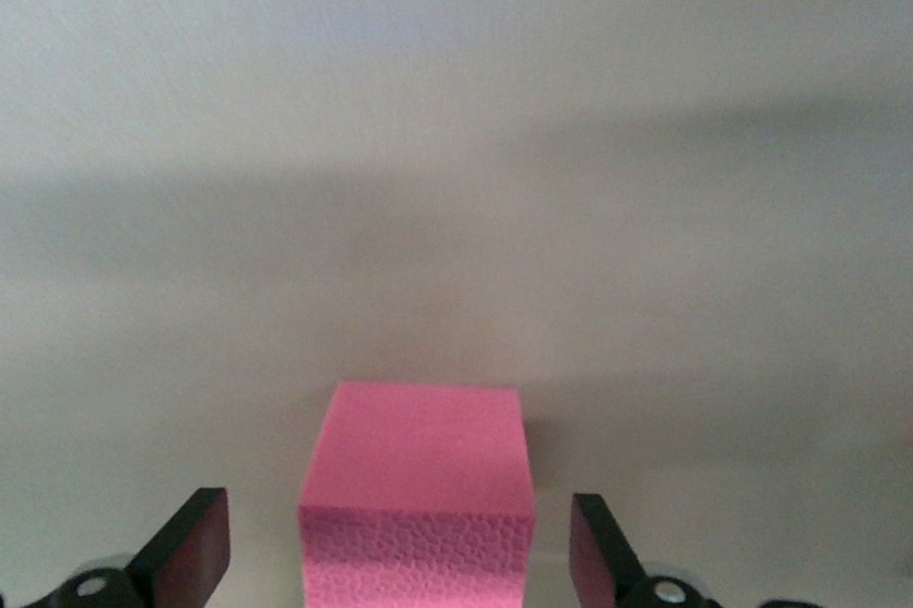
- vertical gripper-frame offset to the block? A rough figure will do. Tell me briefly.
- 18 mm up.
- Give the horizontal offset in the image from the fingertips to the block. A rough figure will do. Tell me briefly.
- Roughly 6 mm right for the block.
